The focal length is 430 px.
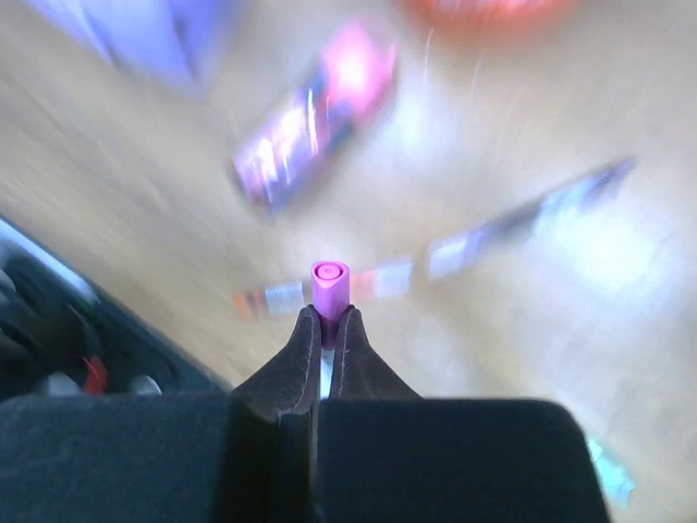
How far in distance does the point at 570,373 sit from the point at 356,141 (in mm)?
234

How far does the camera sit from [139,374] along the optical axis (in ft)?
1.229

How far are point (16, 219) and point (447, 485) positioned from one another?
0.473m

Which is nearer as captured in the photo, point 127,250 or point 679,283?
point 679,283

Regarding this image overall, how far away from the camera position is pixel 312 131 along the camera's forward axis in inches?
11.26

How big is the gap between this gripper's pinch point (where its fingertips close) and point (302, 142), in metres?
0.172

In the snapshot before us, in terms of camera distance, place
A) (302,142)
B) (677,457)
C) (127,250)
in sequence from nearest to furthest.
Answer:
(302,142) → (677,457) → (127,250)

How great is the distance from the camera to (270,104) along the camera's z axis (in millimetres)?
328

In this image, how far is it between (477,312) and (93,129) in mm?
349

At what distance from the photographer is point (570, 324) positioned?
31.0 centimetres

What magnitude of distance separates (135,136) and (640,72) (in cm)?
38.0

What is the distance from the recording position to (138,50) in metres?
0.306

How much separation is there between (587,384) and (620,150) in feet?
0.551

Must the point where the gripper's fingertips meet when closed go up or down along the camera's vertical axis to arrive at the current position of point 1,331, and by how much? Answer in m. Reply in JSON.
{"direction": "down", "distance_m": 0.026}

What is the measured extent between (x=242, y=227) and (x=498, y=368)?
0.228 m

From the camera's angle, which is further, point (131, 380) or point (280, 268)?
point (131, 380)

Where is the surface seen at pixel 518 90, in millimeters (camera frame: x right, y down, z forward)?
(117, -121, 297)

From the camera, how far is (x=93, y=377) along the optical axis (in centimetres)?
37.3

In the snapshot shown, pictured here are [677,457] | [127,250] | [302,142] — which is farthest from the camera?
[127,250]

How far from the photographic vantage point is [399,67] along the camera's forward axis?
30.9 cm

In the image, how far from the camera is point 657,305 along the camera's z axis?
11.73 inches

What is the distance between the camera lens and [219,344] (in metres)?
0.362

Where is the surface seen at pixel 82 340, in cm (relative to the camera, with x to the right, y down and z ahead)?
(-22.6, 6.4, 35.5)

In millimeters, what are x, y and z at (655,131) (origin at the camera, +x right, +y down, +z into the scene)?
(205, -89, 285)

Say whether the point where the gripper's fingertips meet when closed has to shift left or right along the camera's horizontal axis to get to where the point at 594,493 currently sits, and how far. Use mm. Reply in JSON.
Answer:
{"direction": "right", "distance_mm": 23}

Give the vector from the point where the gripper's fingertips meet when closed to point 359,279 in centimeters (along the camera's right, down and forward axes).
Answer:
(1.3, -0.7, 18.4)
